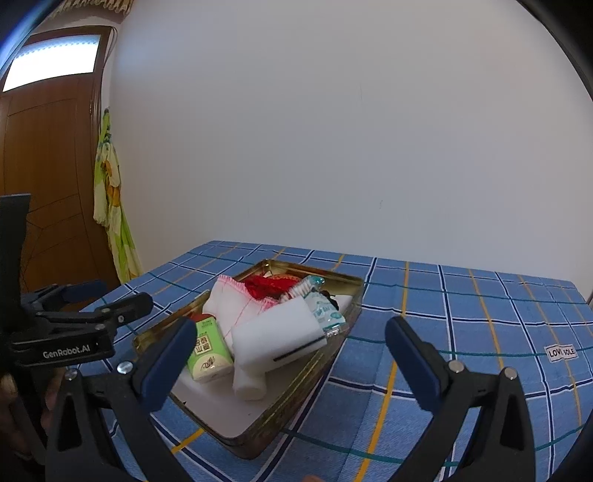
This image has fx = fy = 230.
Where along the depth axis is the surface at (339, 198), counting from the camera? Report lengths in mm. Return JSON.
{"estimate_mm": 472}
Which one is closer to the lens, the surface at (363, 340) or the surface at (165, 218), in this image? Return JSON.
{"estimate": "surface at (363, 340)"}
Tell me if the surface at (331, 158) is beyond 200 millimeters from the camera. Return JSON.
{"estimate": true}
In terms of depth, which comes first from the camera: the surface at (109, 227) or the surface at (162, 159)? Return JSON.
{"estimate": "surface at (162, 159)"}
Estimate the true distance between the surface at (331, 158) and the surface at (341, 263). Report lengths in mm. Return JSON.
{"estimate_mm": 226}
